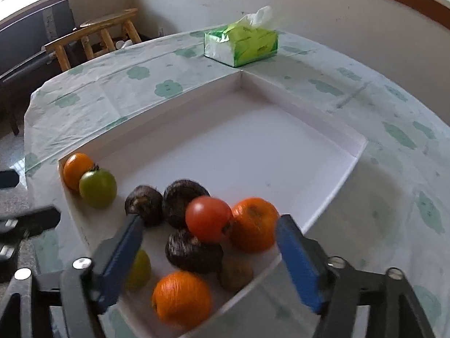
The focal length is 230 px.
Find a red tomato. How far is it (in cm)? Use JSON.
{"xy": [208, 218], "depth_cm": 13.7}
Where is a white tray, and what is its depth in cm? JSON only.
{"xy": [337, 130], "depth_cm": 23.8}
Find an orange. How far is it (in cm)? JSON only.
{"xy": [254, 224], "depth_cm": 14.7}
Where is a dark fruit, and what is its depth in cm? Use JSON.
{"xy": [194, 252], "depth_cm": 13.4}
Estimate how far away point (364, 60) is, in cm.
58.0
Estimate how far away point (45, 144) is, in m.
0.27
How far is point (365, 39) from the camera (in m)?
0.54
